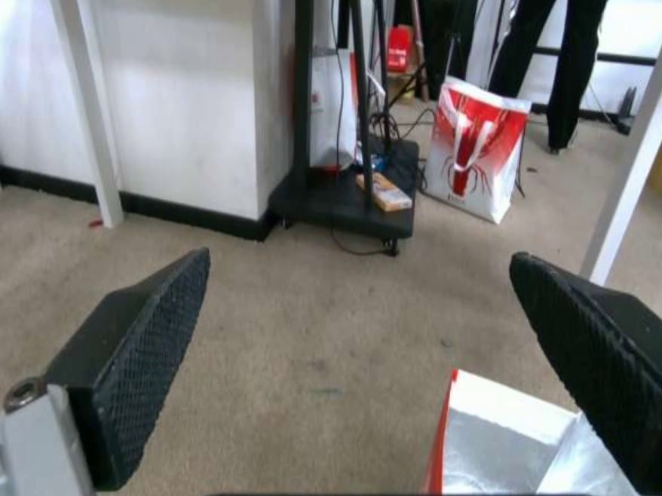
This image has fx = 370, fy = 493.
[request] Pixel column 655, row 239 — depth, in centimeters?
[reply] Roughly 124.6 cm.
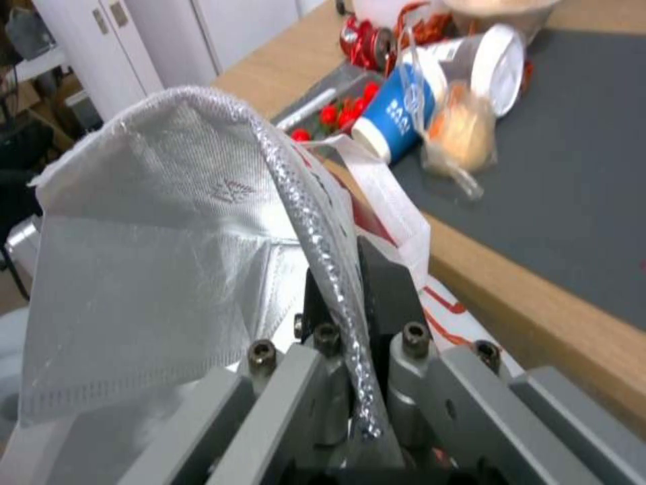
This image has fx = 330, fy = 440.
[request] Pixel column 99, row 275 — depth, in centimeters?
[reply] Roughly 20.0 cm.
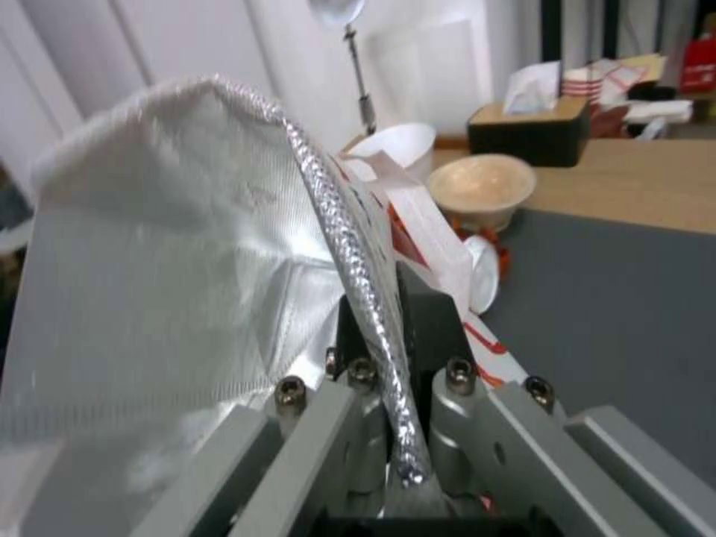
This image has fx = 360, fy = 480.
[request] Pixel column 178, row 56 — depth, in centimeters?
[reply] Roughly 114.1 cm.
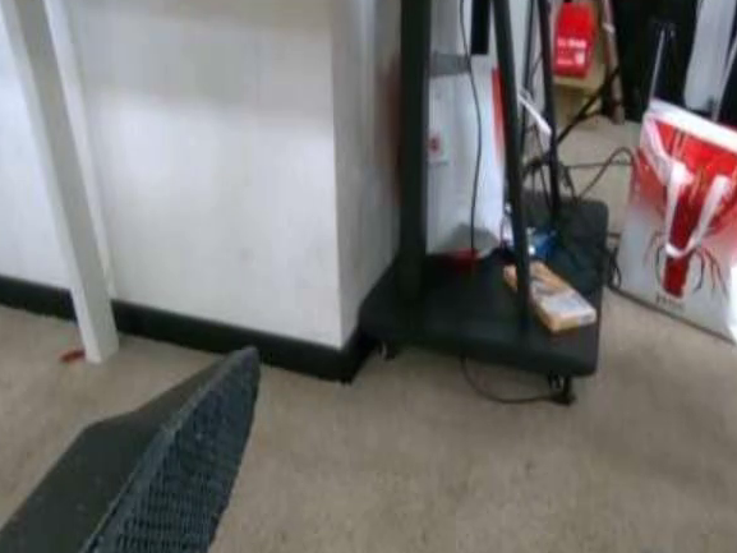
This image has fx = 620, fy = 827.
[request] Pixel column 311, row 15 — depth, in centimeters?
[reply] Roughly 91.3 cm.
